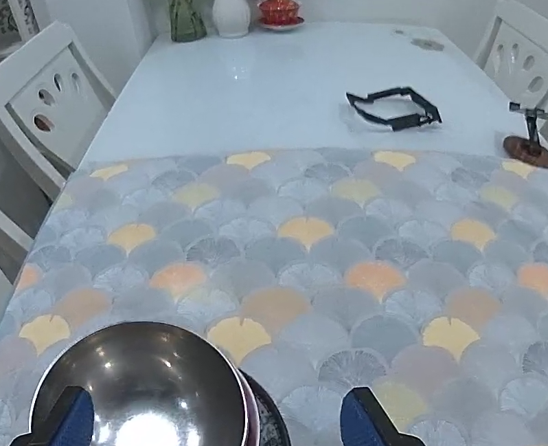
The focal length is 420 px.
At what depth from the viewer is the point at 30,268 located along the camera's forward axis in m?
0.415

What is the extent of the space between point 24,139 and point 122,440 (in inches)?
22.83

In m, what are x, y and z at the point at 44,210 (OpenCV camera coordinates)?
(-0.827, -0.066, 1.380)

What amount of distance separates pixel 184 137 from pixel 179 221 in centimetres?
20.5

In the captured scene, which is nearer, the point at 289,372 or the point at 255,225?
the point at 289,372

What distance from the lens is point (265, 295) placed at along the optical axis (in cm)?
38.5

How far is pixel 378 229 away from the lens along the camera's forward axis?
1.465ft

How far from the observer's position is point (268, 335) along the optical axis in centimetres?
35.4

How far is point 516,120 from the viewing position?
66.7 cm

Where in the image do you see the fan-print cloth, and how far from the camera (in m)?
(414, 293), 0.383 m

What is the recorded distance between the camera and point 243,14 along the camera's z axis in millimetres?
949

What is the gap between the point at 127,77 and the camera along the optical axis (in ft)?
3.161

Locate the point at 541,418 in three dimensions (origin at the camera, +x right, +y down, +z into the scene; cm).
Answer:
(23.6, 15.1, 28.0)

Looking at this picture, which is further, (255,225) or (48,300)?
(255,225)

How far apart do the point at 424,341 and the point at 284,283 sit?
141mm

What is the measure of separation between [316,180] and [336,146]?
102 mm

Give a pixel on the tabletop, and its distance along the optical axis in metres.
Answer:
[277,86], 0.741 metres

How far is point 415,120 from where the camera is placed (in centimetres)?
60.9

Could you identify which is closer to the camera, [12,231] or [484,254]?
[484,254]
